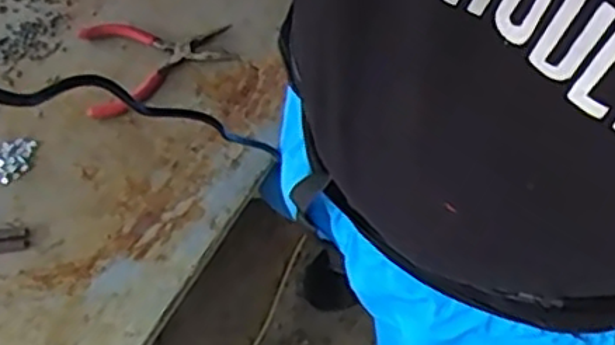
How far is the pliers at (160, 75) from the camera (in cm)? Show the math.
Edge pixels: (87, 41), (229, 25)
Actual span across the view ≈ 14.1 cm
Apparent span = sqrt((229 - 87)^2 + (41 - 25)^2) = 143 px
Focal length ≈ 790 px
Distance = focal length * actual span / apparent span = 790 * 14.1 / 143 = 77.9 cm
